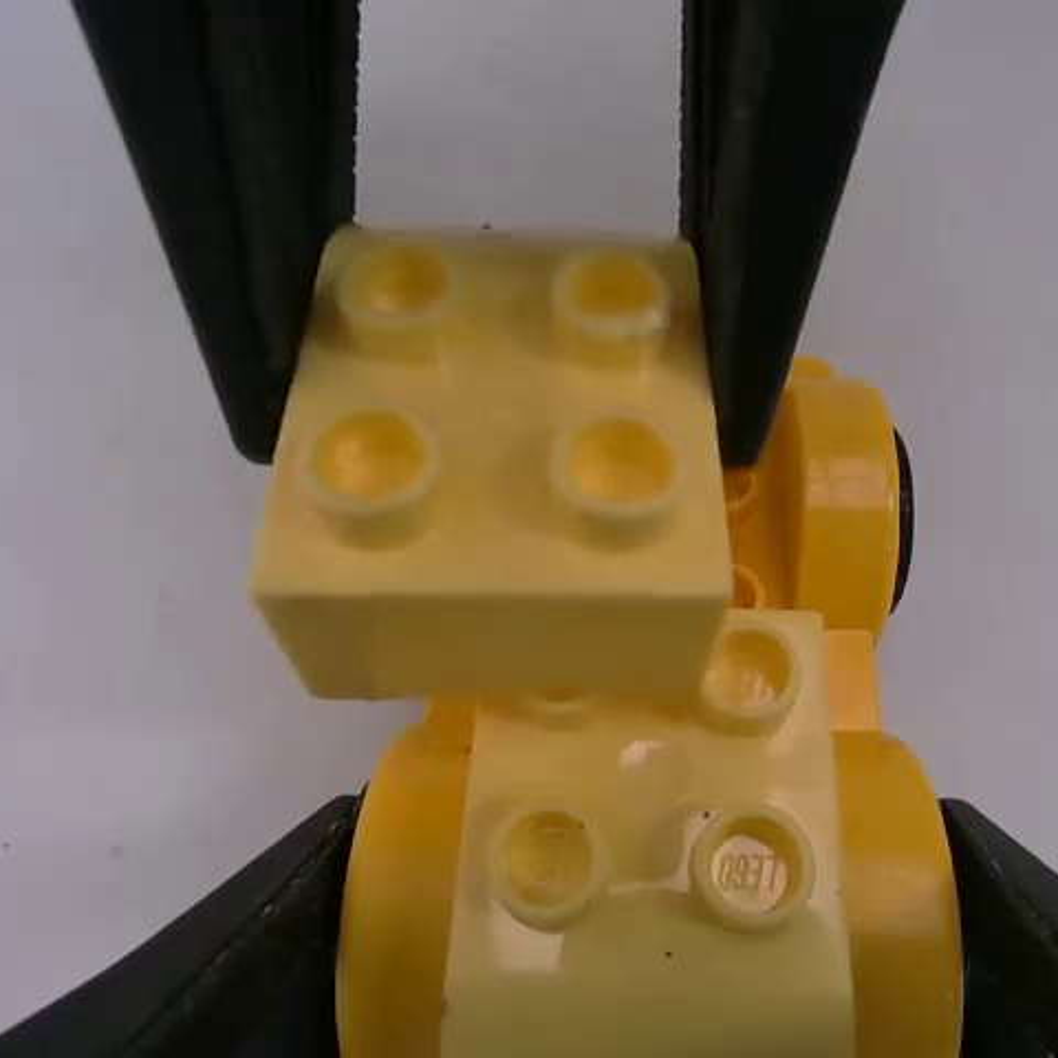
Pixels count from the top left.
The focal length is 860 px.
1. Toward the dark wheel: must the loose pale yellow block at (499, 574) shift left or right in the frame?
right
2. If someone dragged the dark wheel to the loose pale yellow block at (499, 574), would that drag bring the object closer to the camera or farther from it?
closer
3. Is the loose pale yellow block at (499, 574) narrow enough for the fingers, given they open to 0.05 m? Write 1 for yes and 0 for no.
1
